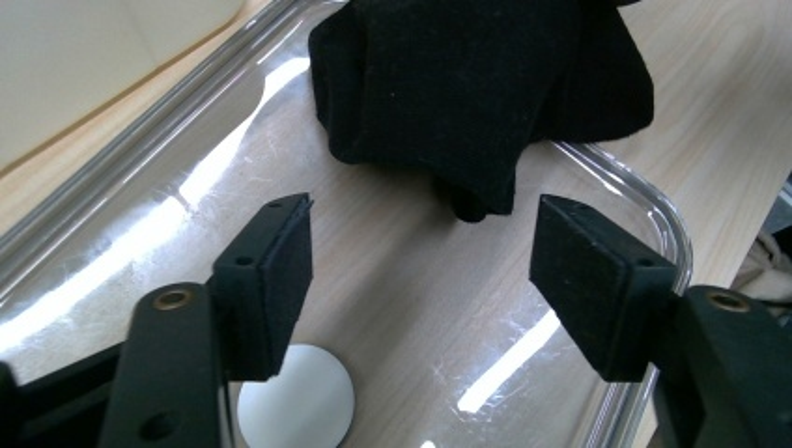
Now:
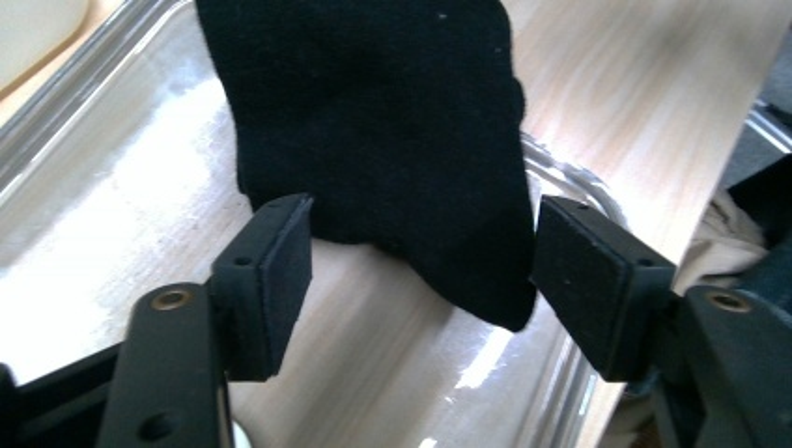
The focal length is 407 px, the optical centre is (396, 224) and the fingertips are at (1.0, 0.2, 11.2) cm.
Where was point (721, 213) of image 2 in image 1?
[767, 250]
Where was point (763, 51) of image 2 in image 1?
out of view
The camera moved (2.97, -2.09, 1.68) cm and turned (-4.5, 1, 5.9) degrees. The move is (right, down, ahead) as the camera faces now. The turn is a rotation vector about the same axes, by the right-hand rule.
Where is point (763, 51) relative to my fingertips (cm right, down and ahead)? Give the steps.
Same point in image 1: out of view, so can't triangulate
Estimated depth ≈ 19.9 cm
Right of the camera ≈ 18.1 cm
Down from the camera ≈ -8.5 cm
Offset = (right, down, depth) - fingertips = (18.1, -8.5, 19.9) - (1.0, 0.2, 11.2) = (17.1, -8.7, 8.7) cm
Between the fingers? no
